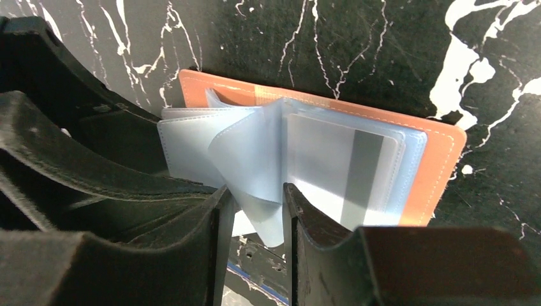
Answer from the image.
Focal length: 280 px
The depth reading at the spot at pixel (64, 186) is 4 in.
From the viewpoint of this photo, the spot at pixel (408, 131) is 5 in away.
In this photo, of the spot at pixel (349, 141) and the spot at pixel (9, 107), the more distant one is the spot at pixel (349, 141).
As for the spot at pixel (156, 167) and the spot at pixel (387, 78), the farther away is the spot at pixel (156, 167).
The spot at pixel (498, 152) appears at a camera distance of 4 in.
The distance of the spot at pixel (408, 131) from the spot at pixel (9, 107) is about 5 in.
